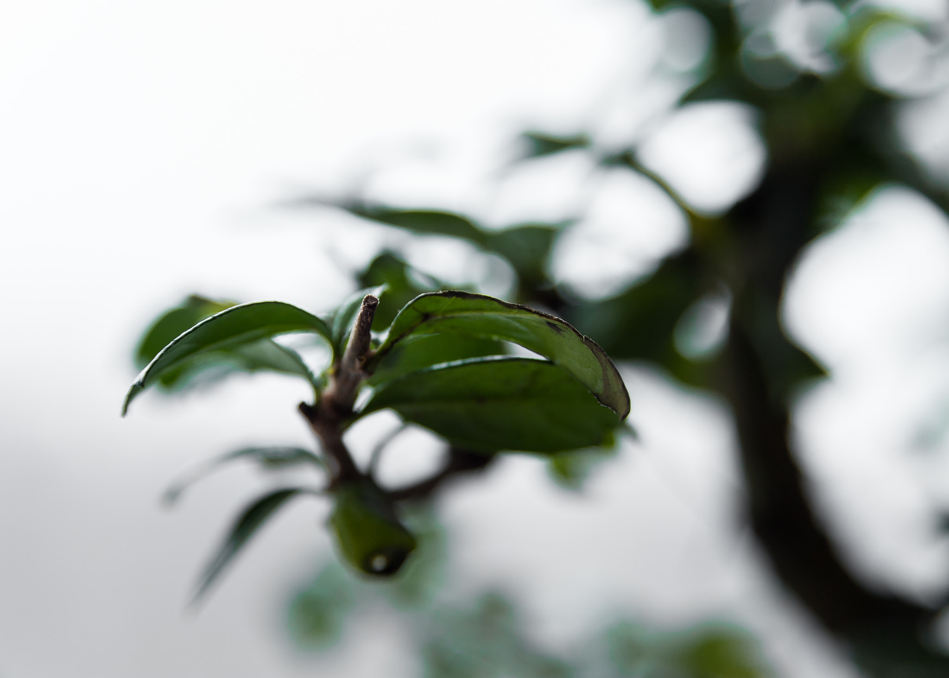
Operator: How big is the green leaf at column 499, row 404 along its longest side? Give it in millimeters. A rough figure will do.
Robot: 27 millimetres.
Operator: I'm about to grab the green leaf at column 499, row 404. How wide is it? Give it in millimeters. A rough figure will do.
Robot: 10 millimetres.
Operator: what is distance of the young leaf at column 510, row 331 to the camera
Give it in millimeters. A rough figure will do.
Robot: 91 millimetres.
